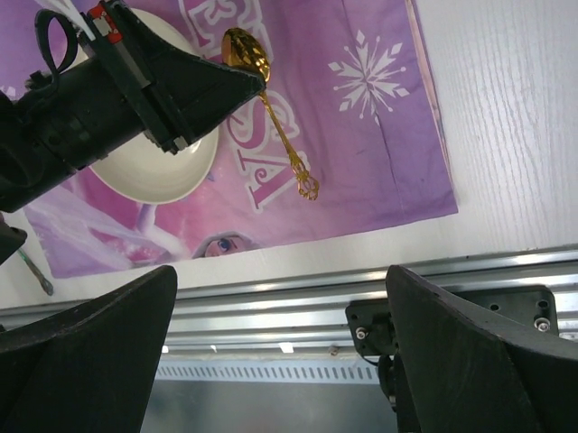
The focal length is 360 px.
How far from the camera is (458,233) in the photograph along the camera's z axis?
337 millimetres

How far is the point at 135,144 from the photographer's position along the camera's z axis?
0.41m

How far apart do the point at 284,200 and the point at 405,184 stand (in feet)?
0.40

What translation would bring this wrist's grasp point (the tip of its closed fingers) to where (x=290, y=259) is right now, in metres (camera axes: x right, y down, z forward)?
(0.005, 0.026, 0.259)

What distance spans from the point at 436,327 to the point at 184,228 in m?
0.38

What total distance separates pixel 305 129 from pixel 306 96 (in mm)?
31

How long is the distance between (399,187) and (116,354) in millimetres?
291

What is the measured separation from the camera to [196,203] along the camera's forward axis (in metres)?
0.42

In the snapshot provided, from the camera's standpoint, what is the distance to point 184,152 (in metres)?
0.40

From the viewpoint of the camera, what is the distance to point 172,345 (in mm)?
530

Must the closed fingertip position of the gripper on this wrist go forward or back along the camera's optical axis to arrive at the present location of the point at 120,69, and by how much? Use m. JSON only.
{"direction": "forward", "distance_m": 0.064}

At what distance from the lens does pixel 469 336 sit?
0.271ft

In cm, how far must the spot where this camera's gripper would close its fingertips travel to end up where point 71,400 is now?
8.7

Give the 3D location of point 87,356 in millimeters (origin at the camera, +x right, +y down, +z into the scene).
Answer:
(-47, 32, 82)

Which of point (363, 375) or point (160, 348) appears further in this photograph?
point (363, 375)

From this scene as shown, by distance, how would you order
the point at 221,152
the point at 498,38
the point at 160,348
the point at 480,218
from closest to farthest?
the point at 160,348
the point at 498,38
the point at 480,218
the point at 221,152

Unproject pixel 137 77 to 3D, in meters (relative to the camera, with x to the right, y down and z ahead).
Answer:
(-0.093, -0.088, 0.217)

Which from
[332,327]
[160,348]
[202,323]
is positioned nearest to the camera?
[160,348]

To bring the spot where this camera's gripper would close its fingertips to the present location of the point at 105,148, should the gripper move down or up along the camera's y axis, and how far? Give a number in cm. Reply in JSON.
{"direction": "up", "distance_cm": 6.8}

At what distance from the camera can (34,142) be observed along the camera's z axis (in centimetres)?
21.5

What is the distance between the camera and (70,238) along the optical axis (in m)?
0.51

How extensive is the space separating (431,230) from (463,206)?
0.122ft

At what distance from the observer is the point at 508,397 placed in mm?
68

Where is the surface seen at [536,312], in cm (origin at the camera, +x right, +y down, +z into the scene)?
(23.7, 8.9, 33.6)

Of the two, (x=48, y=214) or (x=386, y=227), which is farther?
(x=48, y=214)

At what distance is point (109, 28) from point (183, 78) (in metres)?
0.05

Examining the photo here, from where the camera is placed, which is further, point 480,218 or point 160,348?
point 480,218
